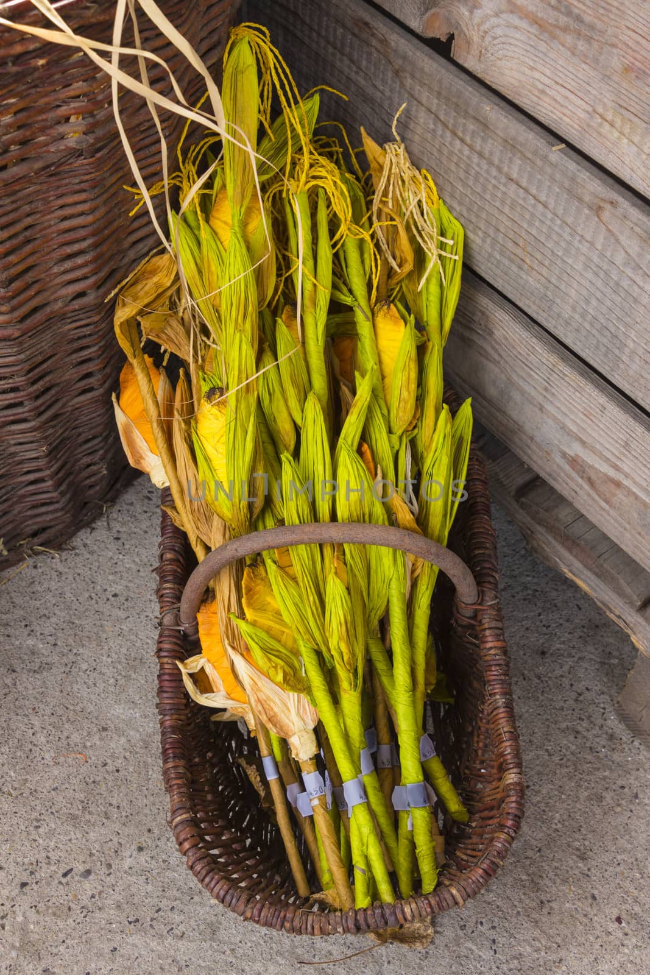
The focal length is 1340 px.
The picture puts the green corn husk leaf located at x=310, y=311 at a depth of 114.0 cm.
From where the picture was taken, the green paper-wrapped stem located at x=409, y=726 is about 111.1 cm away.
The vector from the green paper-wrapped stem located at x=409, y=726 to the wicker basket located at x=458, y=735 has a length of 12.1 cm.
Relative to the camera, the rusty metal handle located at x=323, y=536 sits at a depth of 103.5 cm.
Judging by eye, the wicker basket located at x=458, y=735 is 121.7 cm from the camera.
